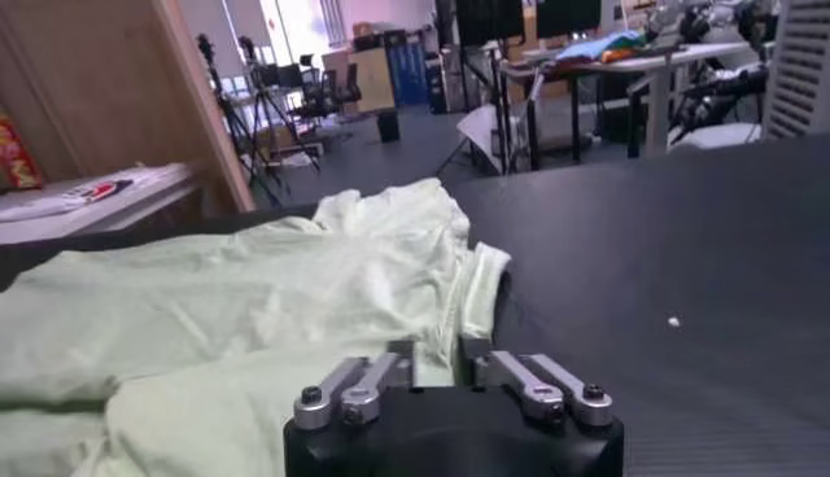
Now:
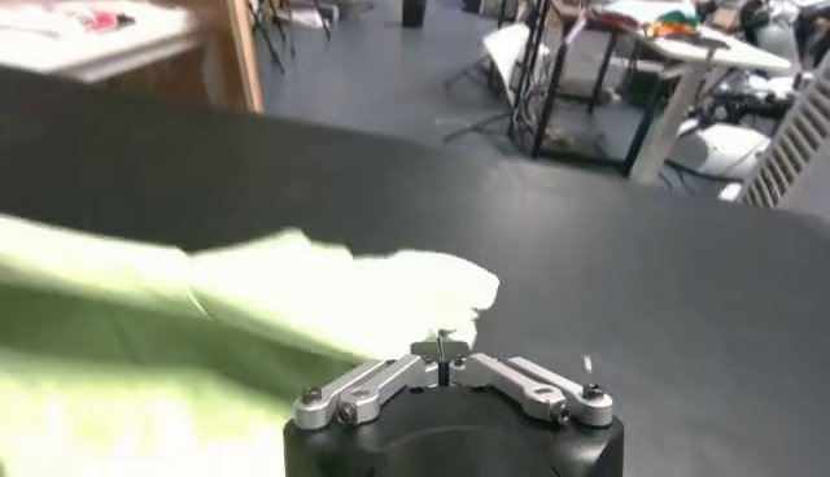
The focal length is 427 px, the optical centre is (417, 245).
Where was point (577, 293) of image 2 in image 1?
[627, 259]
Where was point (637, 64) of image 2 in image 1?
[604, 105]
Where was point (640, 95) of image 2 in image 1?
[617, 131]
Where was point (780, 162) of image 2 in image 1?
[783, 125]
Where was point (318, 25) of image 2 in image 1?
[307, 162]
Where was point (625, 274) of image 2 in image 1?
[673, 228]
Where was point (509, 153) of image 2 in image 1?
hidden
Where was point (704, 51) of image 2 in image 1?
[661, 58]
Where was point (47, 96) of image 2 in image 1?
[47, 255]
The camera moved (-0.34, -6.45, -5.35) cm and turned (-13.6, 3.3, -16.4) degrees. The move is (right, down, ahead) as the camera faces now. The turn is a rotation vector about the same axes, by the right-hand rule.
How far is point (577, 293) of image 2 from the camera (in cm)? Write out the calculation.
In image 1: (627, 259)
Lens distortion: small
With the camera's turn undone = (627, 259) rotated by (13.6, -3.3, 16.4) degrees = (600, 214)
Shift in y = 214 − 293 = -79 px
Pixels from centre = 214 − 245 = -31 px
Depth = (focal length × move down − pixels from centre × move ahead) / shift = (427 × (-6.45) − (-31) × (-5.35)) / (-79) = (-2754.15 − 165.85) / (-79) = -2920 / (-79) = 37.0 cm
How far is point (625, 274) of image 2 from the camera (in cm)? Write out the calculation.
In image 1: (673, 228)
Lens distortion: small
With the camera's turn undone = (673, 228) rotated by (13.6, -3.3, 16.4) degrees = (654, 197)
Shift in y = 197 − 274 = -77 px
Pixels from centre = 197 − 245 = -48 px
Depth = (focal length × move down − pixels from centre × move ahead) / shift = (427 × (-6.45) − (-48) × (-5.35)) / (-77) = (-2754.15 − 256.8) / (-77) = -3010.95 / (-77) = 39.1 cm
